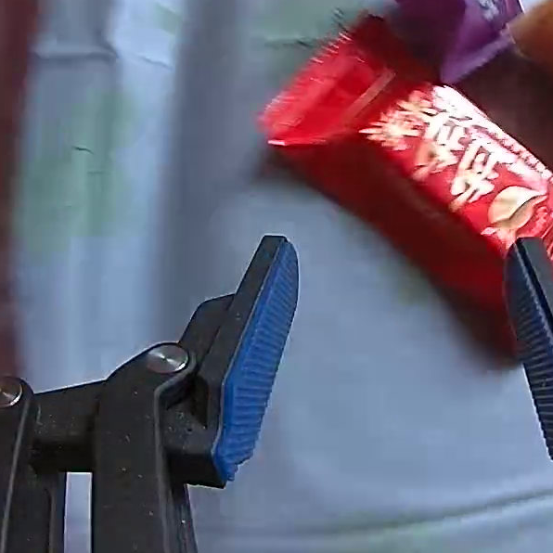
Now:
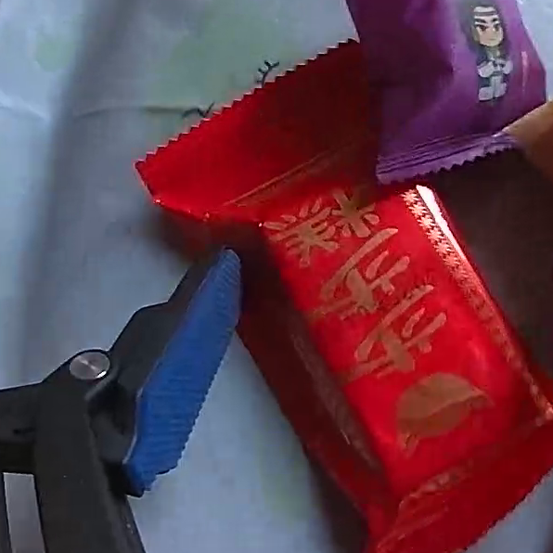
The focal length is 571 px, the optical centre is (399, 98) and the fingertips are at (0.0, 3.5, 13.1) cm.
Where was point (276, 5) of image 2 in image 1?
out of view
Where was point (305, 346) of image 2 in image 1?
[414, 196]
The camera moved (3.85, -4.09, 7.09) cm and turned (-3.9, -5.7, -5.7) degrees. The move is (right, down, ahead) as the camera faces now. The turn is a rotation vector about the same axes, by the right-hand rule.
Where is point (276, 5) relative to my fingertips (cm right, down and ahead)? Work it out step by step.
In image 1: out of view, so can't triangulate
Depth ≈ 15.8 cm
Right of the camera ≈ -3.5 cm
Down from the camera ≈ -2.7 cm
Offset = (right, down, depth) - fingertips = (-3.5, -2.7, 15.8) - (0.0, 3.5, 13.1) = (-3.5, -6.2, 2.7) cm
Between the fingers? no
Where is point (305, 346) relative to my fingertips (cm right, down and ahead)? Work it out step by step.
In image 1: (414, 196)
Lens distortion: too large to triangulate
Depth ≈ 10.7 cm
Right of the camera ≈ -1.9 cm
Down from the camera ≈ 5.0 cm
Offset = (right, down, depth) - fingertips = (-1.9, 5.0, 10.7) - (0.0, 3.5, 13.1) = (-1.9, 1.5, -2.4) cm
Between the fingers? maybe
